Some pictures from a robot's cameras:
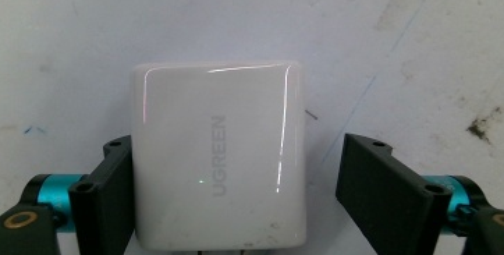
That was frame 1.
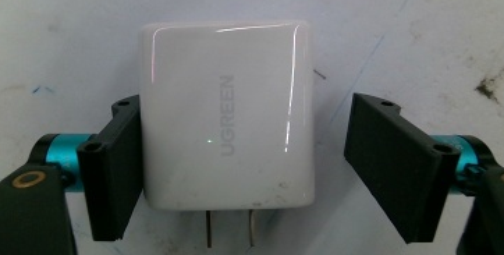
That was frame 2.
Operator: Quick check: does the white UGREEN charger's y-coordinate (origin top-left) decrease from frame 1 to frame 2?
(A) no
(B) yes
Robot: (B) yes
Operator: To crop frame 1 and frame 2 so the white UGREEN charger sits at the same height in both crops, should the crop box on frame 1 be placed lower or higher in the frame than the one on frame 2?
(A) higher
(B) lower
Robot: (B) lower
